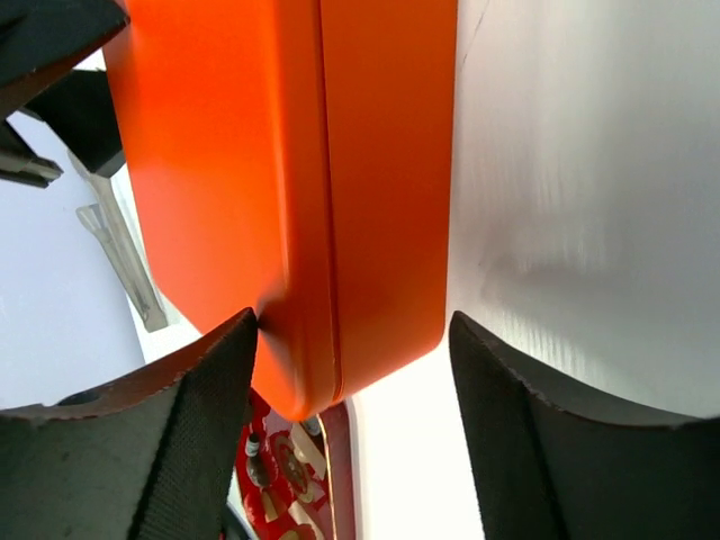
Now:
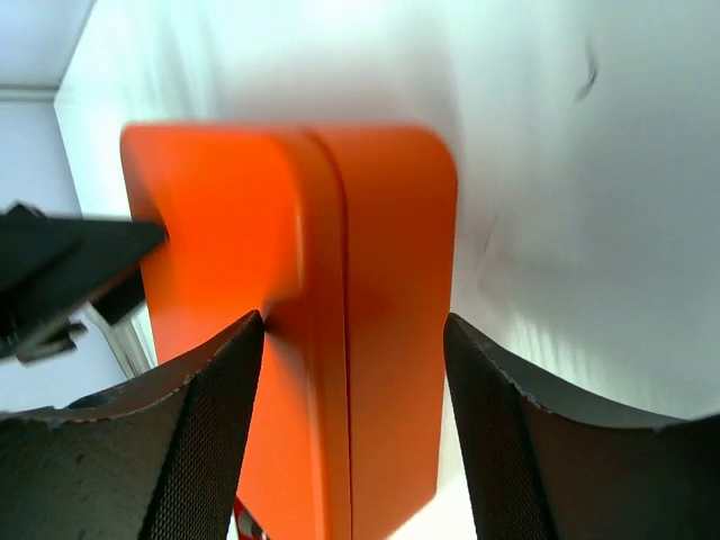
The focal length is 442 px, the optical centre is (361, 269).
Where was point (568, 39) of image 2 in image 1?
out of view
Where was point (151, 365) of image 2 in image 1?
[148, 272]
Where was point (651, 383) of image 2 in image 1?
[691, 104]
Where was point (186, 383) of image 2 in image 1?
on the gripper
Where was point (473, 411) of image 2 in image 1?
on the gripper
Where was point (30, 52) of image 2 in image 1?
out of view
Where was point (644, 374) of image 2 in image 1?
[682, 95]
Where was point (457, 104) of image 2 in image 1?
out of view
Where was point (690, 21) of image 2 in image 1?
out of view
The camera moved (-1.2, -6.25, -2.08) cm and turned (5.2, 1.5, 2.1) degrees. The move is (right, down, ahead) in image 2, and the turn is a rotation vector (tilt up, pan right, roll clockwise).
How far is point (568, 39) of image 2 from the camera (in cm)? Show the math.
Same point in image 1: out of view, so can't triangulate
Depth by eye ≈ 11.9 cm
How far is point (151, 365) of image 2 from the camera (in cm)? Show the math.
Same point in image 1: (148, 272)
Lens distortion: small
Without the rotation = (148, 272) rotated by (-5.2, -1.5, -2.1) degrees = (133, 321)
Shift in y = 321 - 365 = -44 px
Pixels from centre = 321 - 269 = 52 px
Depth = (focal length · move down - pixels from centre · move ahead) / shift = (442 · (-6.25) - 52 · (-2.08)) / (-44) = (-2762.5 - (-108.16)) / (-44) = -2654.34 / (-44) = 60.3 cm
